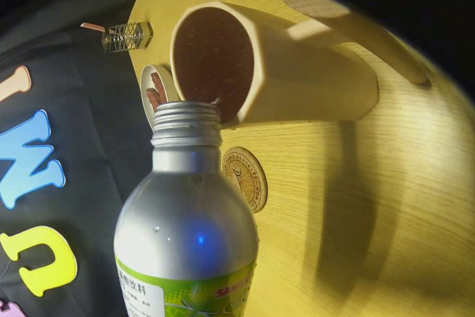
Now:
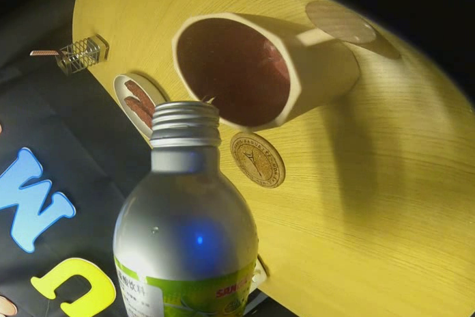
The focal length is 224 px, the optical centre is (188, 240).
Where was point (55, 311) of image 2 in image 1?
[12, 274]
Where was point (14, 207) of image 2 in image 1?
[11, 161]
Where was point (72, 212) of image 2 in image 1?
[61, 183]
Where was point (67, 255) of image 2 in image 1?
[42, 222]
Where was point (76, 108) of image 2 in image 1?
[106, 85]
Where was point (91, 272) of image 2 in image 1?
[58, 245]
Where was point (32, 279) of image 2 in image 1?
[1, 235]
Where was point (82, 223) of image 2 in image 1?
[67, 195]
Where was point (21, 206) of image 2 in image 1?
[17, 163]
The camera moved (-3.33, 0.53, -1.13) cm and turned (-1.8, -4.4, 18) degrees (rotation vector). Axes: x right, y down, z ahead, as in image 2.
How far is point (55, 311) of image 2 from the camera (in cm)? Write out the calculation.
Same point in image 1: (12, 274)
Lens distortion: too large to triangulate
Estimated depth ≈ 75.4 cm
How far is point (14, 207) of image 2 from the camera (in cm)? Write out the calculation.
Same point in image 1: (11, 161)
Lens distortion: too large to triangulate
Estimated depth ≈ 61.2 cm
